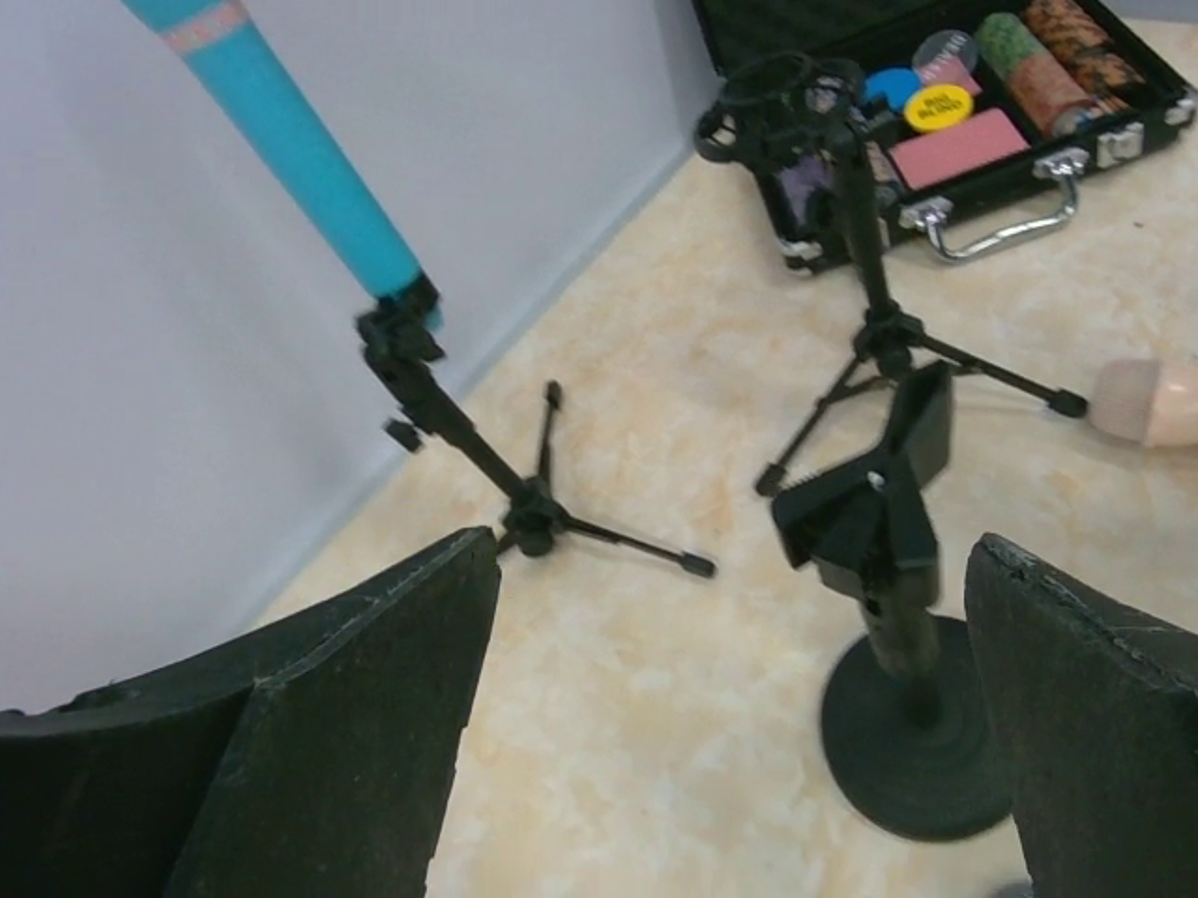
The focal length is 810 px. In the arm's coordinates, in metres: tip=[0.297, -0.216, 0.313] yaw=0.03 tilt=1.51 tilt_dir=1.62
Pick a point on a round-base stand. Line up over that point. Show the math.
Round-base stand: at (921, 771)
Spot straight below the gripper: (923, 854)
Gap right in the picture ≈ 0.006 m
Gap up in the picture ≈ 0.032 m
Picture right, in the arm's axes = (cos(yaw), sin(yaw)) = (cos(0.03), sin(0.03)) = (1.000, 0.030)
Picture up, in the arm's axes = (-sin(yaw), cos(yaw)) = (-0.030, 1.000)
Move = gap right × picture right + gap up × picture up = 0.006 × (1.000, 0.030) + 0.032 × (-0.030, 1.000) = (0.005, 0.032) m
New position = tip + move = (0.297, -0.216) + (0.005, 0.032) = (0.302, -0.184) m
Length of the move = √(0.005² + 0.032²) = 0.032 m
Lined up before the move (within 0.02 m)? 0.032 ≥ 0.02, so no
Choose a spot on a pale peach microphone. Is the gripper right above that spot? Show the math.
Pale peach microphone: at (1157, 403)
Spot straight below the gripper: (923, 854)
Gap right in the picture ≈ 0.156 m
Gap up in the picture ≈ 0.196 m
Picture right, in the arm's axes = (cos(yaw), sin(yaw)) = (cos(0.03), sin(0.03)) = (1.000, 0.030)
Picture up, in the arm's axes = (-sin(yaw), cos(yaw)) = (-0.030, 1.000)
Move = gap right × picture right + gap up × picture up = 0.156 × (1.000, 0.030) + 0.196 × (-0.030, 1.000) = (0.150, 0.201) m
New position = tip + move = (0.297, -0.216) + (0.150, 0.201) = (0.447, -0.015) m
Length of the move = √(0.150² + 0.201²) = 0.251 m
Lined up (within 0.02 m)? 0.251 ≥ 0.02, so no
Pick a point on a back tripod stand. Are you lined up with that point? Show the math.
Back tripod stand: at (788, 113)
Spot straight below the gripper: (923, 854)
Gap right in the picture ≈ 0.002 m
Gap up in the picture ≈ 0.318 m
Picture right, in the arm's axes = (cos(yaw), sin(yaw)) = (cos(0.03), sin(0.03)) = (1.000, 0.030)
Picture up, in the arm's axes = (-sin(yaw), cos(yaw)) = (-0.030, 1.000)
Move = gap right × picture right + gap up × picture up = 0.002 × (1.000, 0.030) + 0.318 × (-0.030, 1.000) = (-0.008, 0.318) m
New position = tip + move = (0.297, -0.216) + (-0.008, 0.318) = (0.289, 0.102) m
Length of the move = √((-0.008)² + 0.318²) = 0.318 m
Lined up (within 0.02 m)? 0.318 ≥ 0.02, so no
